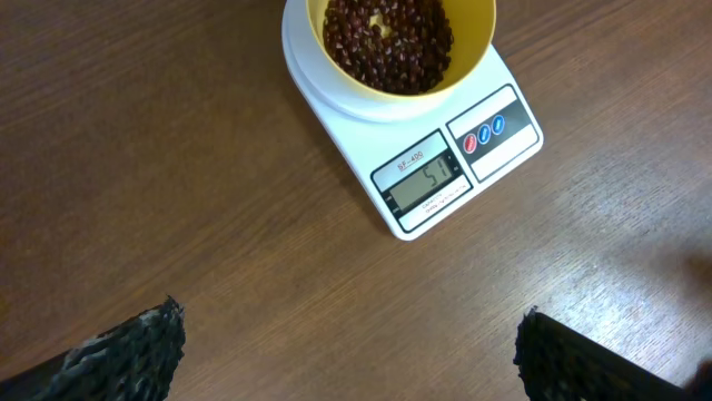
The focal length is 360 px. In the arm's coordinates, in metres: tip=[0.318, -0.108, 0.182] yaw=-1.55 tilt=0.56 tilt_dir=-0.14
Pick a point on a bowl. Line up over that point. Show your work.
Bowl: pixel (473, 35)
Spot straight below the gripper: (329, 268)
Offset right in the picture ≈ 0.093 m
Offset up in the picture ≈ 0.163 m
Picture right, in the arm's axes = (cos(yaw), sin(yaw)) = (cos(-1.55), sin(-1.55)) = (0.021, -1.000)
Picture up, in the arm's axes = (-sin(yaw), cos(yaw)) = (1.000, 0.021)
Move = offset right · picture right + offset up · picture up = 0.093 · (0.021, -1.000) + 0.163 · (1.000, 0.021) = (0.165, -0.090) m
Goal = tip + move = (0.318, -0.108) + (0.165, -0.090) = (0.483, -0.198) m
Distance to move = √(0.165² + (-0.090)²) = 0.188 m
Lined up before the move (within 0.02 m)? 0.188 ≥ 0.02, so no
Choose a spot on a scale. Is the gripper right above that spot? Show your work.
Scale: pixel (490, 82)
Spot straight below the gripper: (329, 268)
Offset right in the picture ≈ 0.126 m
Offset up in the picture ≈ 0.150 m
Picture right, in the arm's axes = (cos(yaw), sin(yaw)) = (cos(-1.55), sin(-1.55)) = (0.021, -1.000)
Picture up, in the arm's axes = (-sin(yaw), cos(yaw)) = (1.000, 0.021)
Move = offset right · picture right + offset up · picture up = 0.126 · (0.021, -1.000) + 0.150 · (1.000, 0.021) = (0.153, -0.123) m
Goal = tip + move = (0.318, -0.108) + (0.153, -0.123) = (0.471, -0.231) m
Distance to move = √(0.153² + (-0.123)²) = 0.196 m
Lined up (within 0.02 m)? 0.196 ≥ 0.02, so no
